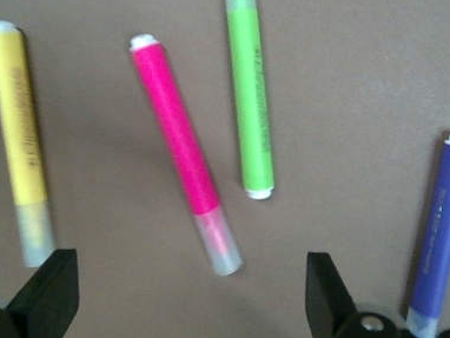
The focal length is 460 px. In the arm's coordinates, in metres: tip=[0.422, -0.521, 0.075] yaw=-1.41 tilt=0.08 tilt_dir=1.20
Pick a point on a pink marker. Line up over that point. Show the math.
Pink marker: at (180, 137)
Spot straight below the gripper: (211, 222)
Gap right in the picture ≈ -0.015 m
Gap up in the picture ≈ 0.046 m
Picture right, in the arm's axes = (cos(yaw), sin(yaw)) = (cos(-1.41), sin(-1.41)) = (0.160, -0.987)
Picture up, in the arm's axes = (-sin(yaw), cos(yaw)) = (0.987, 0.160)
Move = gap right · picture right + gap up · picture up = -0.015 · (0.160, -0.987) + 0.046 · (0.987, 0.160) = (0.043, 0.022) m
Goal = tip + move = (0.422, -0.521) + (0.043, 0.022) = (0.465, -0.499) m
Length of the move = √(0.043² + 0.022²) = 0.048 m
Lined up already (within 0.02 m)? 0.048 ≥ 0.02, so no
